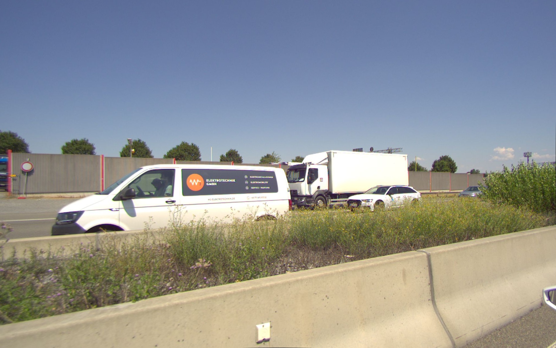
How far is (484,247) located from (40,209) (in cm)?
1988

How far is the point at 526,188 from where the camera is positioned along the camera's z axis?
8.09 m

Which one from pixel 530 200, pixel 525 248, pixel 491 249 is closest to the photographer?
pixel 491 249

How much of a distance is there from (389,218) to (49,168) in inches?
1071

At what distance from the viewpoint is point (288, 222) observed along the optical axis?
3.75 meters

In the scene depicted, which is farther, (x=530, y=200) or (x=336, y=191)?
(x=336, y=191)

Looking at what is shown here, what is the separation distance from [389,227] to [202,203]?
156 inches

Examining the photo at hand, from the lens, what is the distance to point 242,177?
6878mm

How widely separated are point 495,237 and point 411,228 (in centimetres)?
94

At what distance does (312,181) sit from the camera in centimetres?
798

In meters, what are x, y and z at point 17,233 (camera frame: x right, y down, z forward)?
(-7.79, 1.63, 8.47)

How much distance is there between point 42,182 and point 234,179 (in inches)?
943

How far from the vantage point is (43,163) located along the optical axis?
22.7m

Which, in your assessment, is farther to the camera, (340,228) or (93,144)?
(93,144)

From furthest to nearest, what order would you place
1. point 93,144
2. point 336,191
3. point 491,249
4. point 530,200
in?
point 93,144 > point 336,191 > point 530,200 > point 491,249

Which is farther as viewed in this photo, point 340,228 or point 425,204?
point 425,204

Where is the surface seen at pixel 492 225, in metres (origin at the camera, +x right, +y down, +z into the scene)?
(3.16, 0.71, 4.24)

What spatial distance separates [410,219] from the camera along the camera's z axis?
165 inches

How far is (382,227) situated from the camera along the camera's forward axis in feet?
13.3

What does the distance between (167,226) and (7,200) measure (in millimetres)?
20845

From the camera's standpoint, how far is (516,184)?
8424 mm

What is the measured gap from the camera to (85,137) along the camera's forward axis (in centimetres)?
6719

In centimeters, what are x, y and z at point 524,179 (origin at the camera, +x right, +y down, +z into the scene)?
(684, 10, 799)
